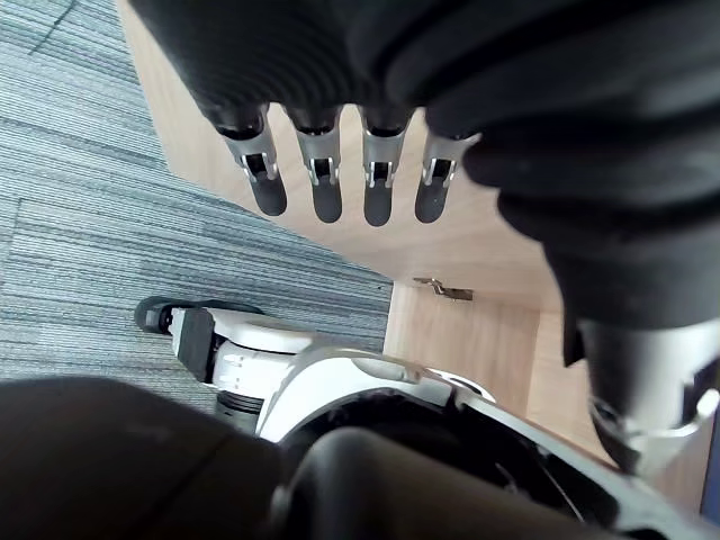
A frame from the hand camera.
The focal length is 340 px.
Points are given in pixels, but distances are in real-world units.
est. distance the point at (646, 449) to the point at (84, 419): 8.1 centimetres
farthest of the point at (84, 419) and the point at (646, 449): The point at (646, 449)
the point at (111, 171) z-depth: 49.8 centimetres
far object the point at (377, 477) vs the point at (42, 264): The point at (42, 264)
